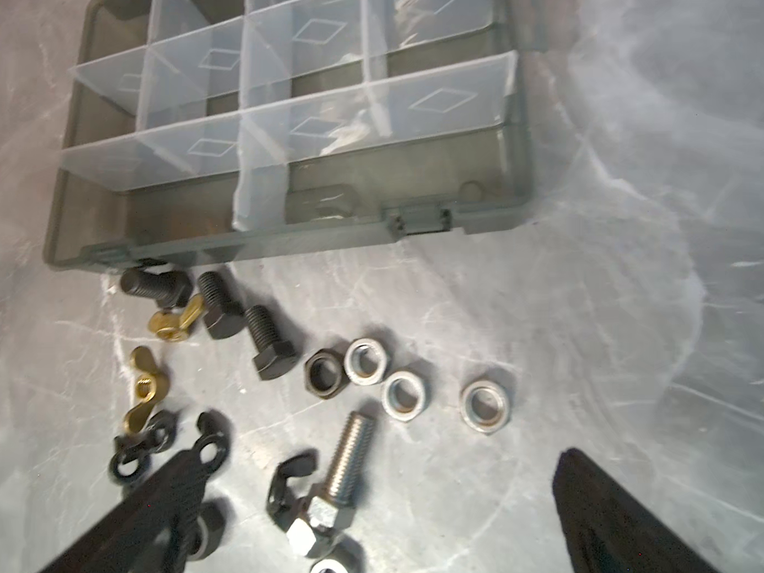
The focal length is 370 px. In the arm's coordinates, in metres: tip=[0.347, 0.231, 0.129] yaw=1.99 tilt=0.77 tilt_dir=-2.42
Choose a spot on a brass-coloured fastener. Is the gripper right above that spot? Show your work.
Brass-coloured fastener: at (152, 383)
Going straight down, the gripper lands at: (433, 412)
Error right in the picture ≈ -0.181 m
Error up in the picture ≈ 0.013 m
Picture right, in the arm's axes = (cos(yaw), sin(yaw)) = (cos(1.99), sin(1.99)) = (-0.407, 0.913)
Picture up, in the arm's axes = (-sin(yaw), cos(yaw)) = (-0.913, -0.407)
Move = error right × picture right + error up × picture up = -0.181 × (-0.407, 0.913) + 0.013 × (-0.913, -0.407) = (0.062, -0.171) m
Goal = tip + move = (0.347, 0.231) + (0.062, -0.171) = (0.409, 0.060) m
Length of the move = √(0.062² + (-0.171)²) = 0.182 m
Lined up (within 0.02 m)? 0.182 ≥ 0.02, so no
